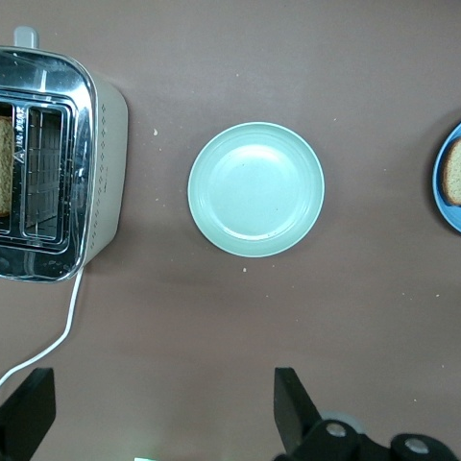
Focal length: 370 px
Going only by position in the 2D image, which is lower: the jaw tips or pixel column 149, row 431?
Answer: pixel column 149, row 431
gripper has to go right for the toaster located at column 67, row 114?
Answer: no
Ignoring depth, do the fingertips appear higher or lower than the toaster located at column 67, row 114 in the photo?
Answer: lower
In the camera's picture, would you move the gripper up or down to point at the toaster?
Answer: up
